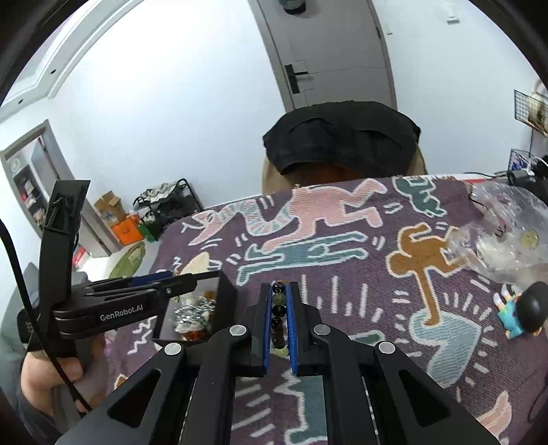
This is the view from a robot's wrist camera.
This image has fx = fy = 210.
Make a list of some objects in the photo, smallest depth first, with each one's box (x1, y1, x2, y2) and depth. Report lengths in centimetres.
- black open box: [152, 270, 238, 346]; 25.6 cm
- black jacket: [263, 101, 421, 177]; 50.4 cm
- brown chair: [262, 145, 427, 195]; 60.3 cm
- cardboard box: [94, 191, 127, 227]; 183.5 cm
- orange box: [111, 217, 144, 245]; 206.8 cm

